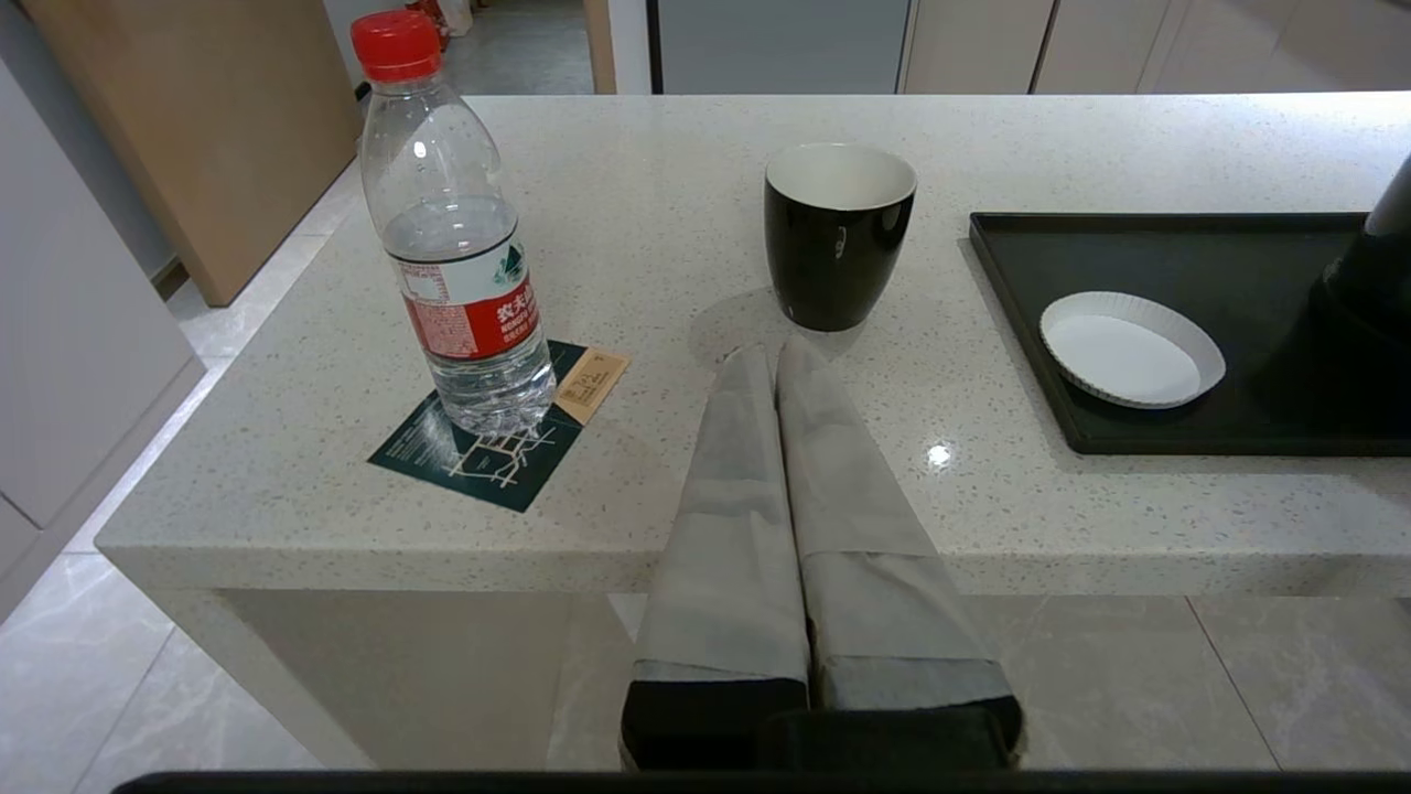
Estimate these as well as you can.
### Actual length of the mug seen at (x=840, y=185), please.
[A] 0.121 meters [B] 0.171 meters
[A] 0.121 meters

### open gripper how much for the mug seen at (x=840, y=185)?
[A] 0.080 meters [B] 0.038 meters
[A] 0.080 meters

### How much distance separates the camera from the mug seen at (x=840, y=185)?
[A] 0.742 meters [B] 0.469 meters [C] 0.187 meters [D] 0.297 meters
[B] 0.469 meters

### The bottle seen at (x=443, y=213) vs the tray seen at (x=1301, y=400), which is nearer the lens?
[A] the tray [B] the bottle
[B] the bottle

